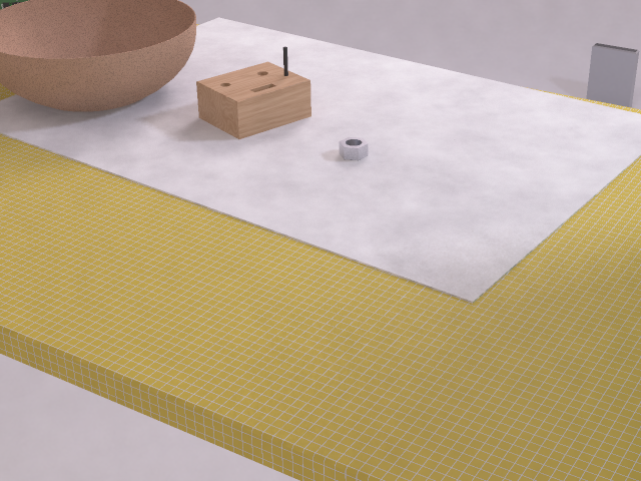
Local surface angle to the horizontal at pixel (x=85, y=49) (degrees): 40
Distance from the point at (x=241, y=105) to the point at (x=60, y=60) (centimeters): 19.1
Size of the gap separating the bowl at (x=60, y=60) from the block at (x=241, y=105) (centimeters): 3.8
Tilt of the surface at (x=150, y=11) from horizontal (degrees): 79
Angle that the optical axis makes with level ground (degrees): 29
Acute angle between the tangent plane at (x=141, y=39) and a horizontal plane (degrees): 48
